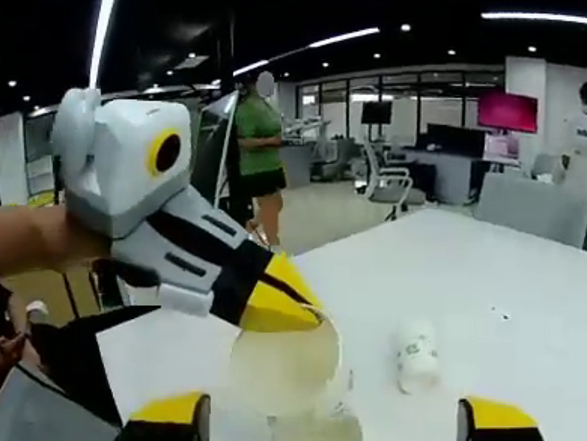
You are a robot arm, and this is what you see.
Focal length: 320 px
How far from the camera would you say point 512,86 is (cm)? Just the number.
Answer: 372.4
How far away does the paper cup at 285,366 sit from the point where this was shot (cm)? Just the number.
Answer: 17.3
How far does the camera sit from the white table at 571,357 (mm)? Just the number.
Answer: 333
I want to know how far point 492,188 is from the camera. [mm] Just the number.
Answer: 1024
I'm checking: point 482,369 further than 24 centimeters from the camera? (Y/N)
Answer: Y
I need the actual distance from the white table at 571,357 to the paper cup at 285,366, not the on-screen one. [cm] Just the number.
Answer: 50.4
